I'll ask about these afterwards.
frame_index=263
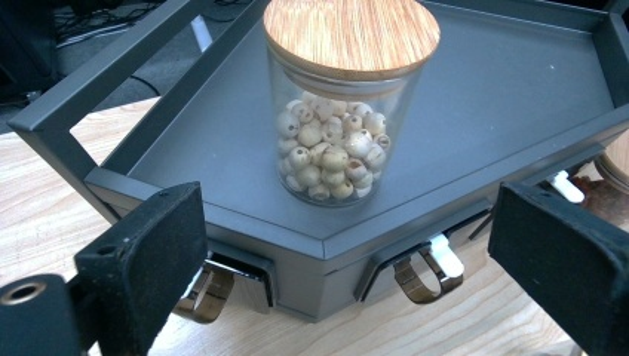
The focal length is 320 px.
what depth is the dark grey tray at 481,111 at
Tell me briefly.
About 0.20 meters.
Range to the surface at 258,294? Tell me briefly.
Close to 0.16 meters.
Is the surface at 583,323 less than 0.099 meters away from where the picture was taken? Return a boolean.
True
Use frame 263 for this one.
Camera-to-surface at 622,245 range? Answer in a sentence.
Its depth is about 0.06 meters.
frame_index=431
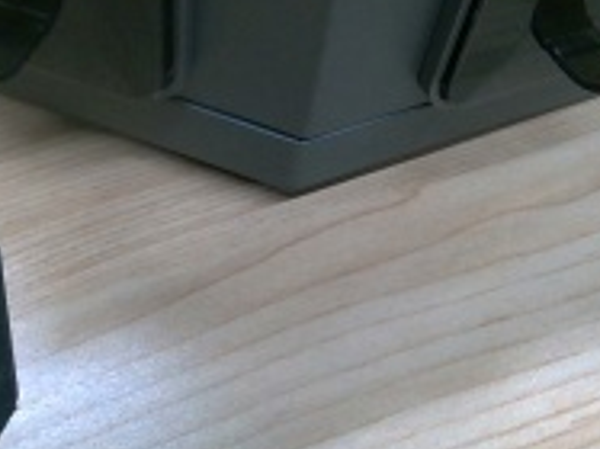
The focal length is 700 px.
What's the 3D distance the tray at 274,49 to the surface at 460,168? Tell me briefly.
About 0.07 meters apart.
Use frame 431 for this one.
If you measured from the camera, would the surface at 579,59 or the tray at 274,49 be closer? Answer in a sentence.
The tray at 274,49 is closest.
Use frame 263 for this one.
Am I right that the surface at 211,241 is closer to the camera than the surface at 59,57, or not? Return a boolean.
True
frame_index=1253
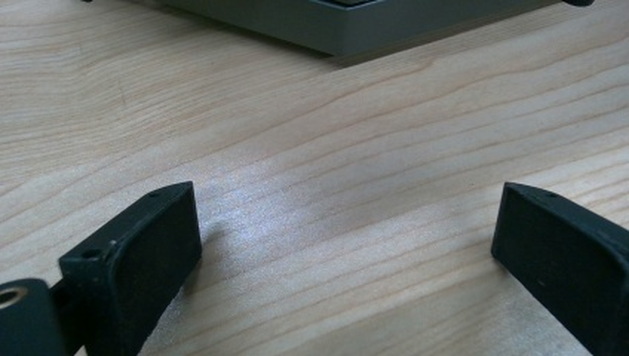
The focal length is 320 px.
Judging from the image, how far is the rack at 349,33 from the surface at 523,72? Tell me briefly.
Just about 0.09 meters.
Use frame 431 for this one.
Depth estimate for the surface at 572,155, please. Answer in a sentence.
The camera is 0.19 meters from the surface at 572,155.
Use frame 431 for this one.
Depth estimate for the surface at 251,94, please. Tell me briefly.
Somewhere near 0.14 meters.
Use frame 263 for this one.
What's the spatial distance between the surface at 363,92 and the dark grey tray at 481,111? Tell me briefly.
0.14 meters or so.
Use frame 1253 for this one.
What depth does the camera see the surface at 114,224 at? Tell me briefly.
Depth: 0.07 meters.
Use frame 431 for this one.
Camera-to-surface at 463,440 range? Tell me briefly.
0.14 meters or so.
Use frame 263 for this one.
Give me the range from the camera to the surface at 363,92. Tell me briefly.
Estimated at 0.10 meters.
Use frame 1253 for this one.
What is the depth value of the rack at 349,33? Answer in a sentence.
It's 0.15 meters away.
